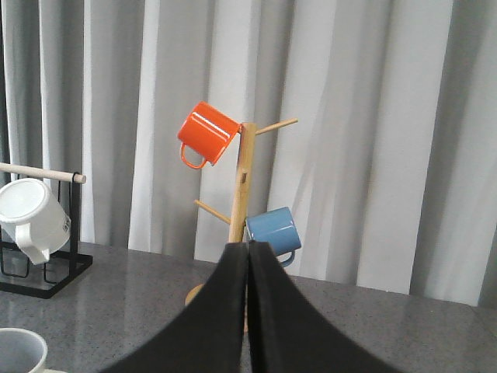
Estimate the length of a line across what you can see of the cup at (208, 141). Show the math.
Physical span ≈ 6.8 cm
Edge pixels: (183, 124), (223, 151)
Span in pixels = √((223 − 183)² + (151 − 124)²) = 48 px
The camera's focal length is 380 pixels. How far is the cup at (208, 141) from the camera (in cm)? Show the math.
Depth = focal length × physical span ÷ span in pixels = 380 × 6.8 ÷ 48 = 53.8 cm
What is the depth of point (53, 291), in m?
0.584
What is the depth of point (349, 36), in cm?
62.9
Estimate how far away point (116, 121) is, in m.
0.752
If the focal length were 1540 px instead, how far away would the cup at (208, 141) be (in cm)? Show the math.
Depth = focal length × physical span ÷ span in pixels = 1540 × 6.8 ÷ 48 = 218.2 cm
